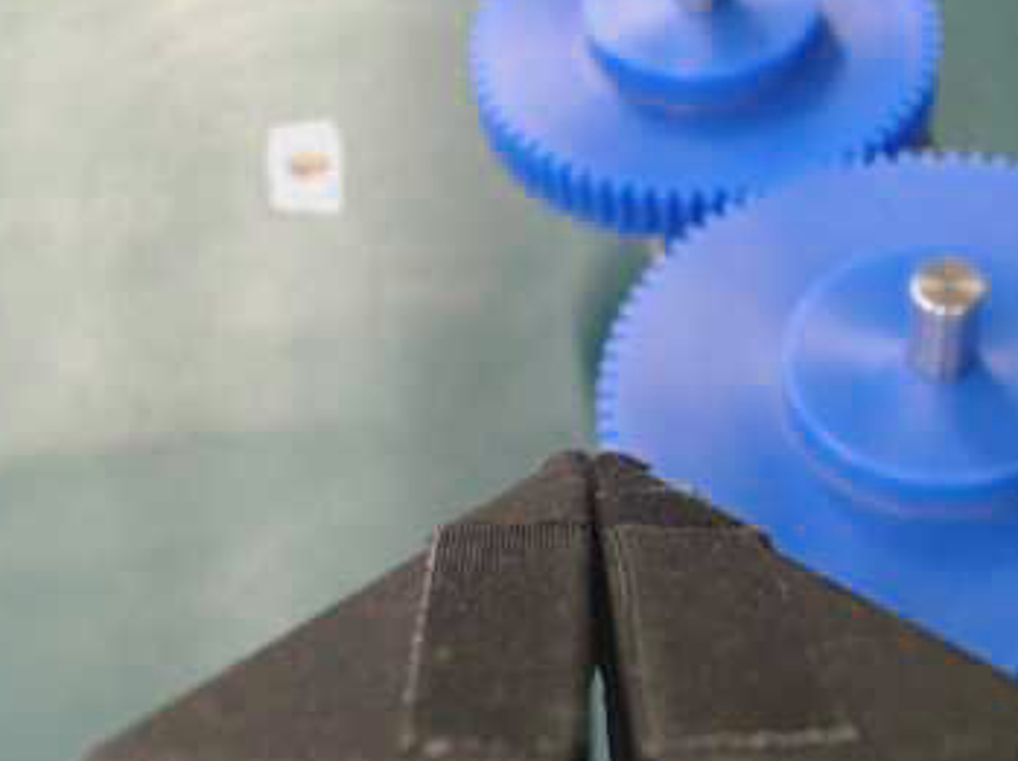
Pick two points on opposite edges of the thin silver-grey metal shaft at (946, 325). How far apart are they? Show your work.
Actual size ≈ 2.0 cm
Endpoints: (944, 380), (950, 258)
Size in pixels = sqrt((950 - 944)^2 + (380 - 258)^2) = 122 px
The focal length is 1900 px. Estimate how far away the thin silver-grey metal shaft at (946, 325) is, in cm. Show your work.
Depth = focal length * actual size / size in pixels = 1900 * 2.0 / 122 = 31.1 cm
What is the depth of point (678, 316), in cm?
34.3
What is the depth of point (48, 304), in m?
0.426
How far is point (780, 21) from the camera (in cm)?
37.8
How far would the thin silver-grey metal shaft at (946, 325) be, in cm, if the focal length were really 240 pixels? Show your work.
Depth = focal length * actual size / size in pixels = 240 * 2.0 / 122 = 3.9 cm
